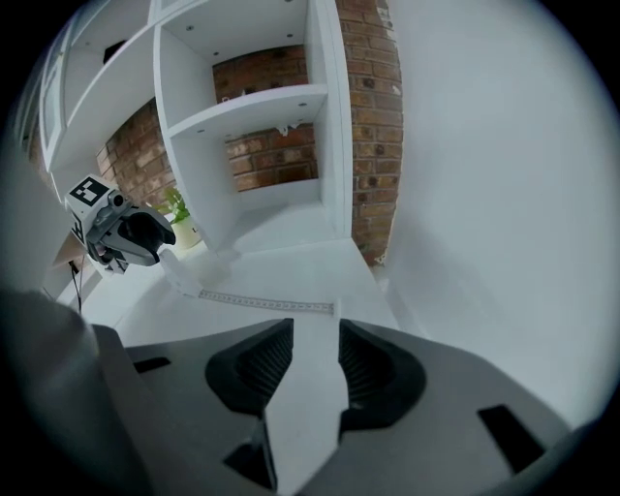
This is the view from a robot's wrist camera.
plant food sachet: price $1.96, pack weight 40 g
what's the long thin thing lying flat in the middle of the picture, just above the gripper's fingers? it's a strip with markings along it, like a measuring tape or ruler.
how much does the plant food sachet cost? the plant food sachet costs $1.96.
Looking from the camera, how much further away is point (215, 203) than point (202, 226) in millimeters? Approximately 47 mm
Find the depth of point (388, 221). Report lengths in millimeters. Approximately 605 mm
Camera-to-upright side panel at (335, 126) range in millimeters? Approximately 169 mm
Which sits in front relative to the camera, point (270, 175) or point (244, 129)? Point (244, 129)
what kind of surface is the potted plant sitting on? a plain white surface
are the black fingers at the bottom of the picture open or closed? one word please open
